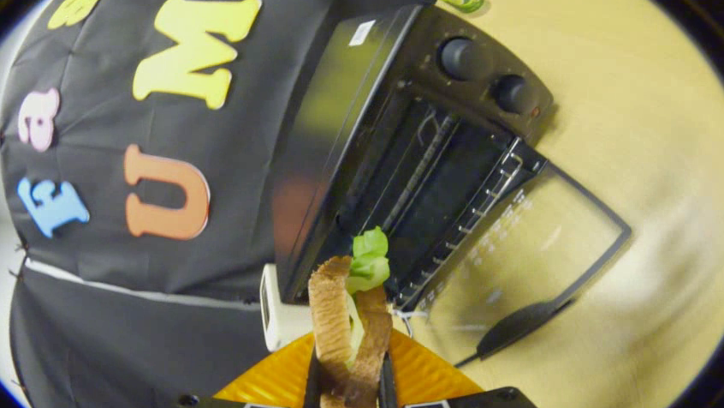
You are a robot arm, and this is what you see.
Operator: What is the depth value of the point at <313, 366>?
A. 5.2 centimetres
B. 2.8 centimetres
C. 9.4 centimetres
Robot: C
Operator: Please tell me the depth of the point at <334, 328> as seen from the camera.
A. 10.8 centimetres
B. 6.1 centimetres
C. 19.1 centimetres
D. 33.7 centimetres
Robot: A
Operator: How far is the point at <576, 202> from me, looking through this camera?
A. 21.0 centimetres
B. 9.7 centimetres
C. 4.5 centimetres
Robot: A
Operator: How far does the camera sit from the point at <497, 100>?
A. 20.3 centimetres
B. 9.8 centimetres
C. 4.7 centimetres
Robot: A
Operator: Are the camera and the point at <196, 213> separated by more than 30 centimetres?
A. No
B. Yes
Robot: B
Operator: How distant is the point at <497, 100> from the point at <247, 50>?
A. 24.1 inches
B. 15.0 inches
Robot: A
